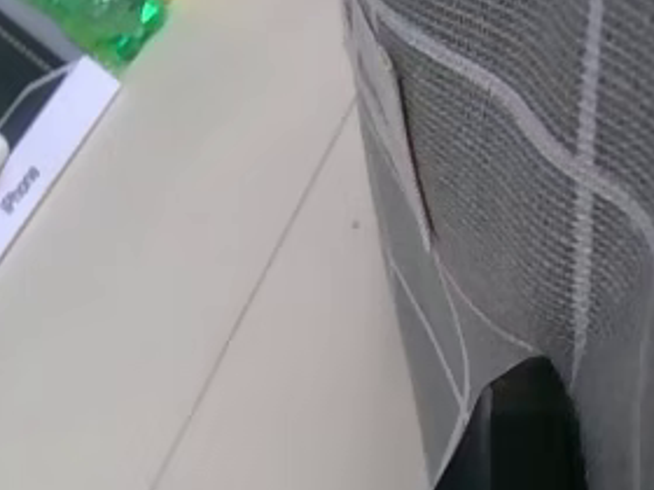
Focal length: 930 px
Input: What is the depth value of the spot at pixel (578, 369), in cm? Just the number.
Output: 7.7
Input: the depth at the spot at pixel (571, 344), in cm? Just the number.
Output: 7.9
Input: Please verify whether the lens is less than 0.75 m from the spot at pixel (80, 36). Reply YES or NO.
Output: YES
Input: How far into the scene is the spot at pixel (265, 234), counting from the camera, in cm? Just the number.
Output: 29.2
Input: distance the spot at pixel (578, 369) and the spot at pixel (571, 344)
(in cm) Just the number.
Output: 0.3
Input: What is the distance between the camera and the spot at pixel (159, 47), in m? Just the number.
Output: 0.563
